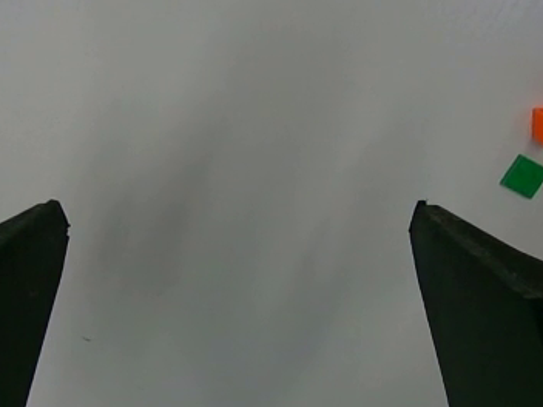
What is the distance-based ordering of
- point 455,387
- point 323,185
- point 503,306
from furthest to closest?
point 323,185, point 455,387, point 503,306

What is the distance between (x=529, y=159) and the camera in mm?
269

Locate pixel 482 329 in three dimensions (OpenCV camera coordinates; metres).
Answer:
(0.036, 0.021, 0.107)

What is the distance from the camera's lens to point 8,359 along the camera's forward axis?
0.120 metres

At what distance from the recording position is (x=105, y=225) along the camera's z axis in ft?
0.923

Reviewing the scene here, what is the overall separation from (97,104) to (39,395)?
15.9 centimetres

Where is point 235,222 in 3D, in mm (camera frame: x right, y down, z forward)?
(-17, 8, 281)

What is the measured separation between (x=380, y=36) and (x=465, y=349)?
16.4 cm

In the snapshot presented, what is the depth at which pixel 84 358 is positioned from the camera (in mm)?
309

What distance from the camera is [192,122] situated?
262 millimetres

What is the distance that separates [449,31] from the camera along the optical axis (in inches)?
9.75

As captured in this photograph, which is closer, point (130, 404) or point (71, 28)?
point (71, 28)

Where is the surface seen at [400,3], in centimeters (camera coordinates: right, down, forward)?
(5.3, -8.2, 24.3)

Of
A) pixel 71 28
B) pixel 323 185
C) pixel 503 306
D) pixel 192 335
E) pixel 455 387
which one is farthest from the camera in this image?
pixel 192 335

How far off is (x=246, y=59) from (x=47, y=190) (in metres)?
0.109

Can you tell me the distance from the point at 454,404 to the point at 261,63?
16.6 centimetres

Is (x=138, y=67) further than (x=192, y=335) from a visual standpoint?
No

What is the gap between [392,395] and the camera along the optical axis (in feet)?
1.042

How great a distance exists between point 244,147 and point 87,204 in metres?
0.077

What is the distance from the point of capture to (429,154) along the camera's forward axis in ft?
0.880

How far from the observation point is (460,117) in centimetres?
26.2

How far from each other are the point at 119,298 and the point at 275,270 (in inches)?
3.01

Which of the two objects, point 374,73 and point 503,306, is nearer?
point 503,306
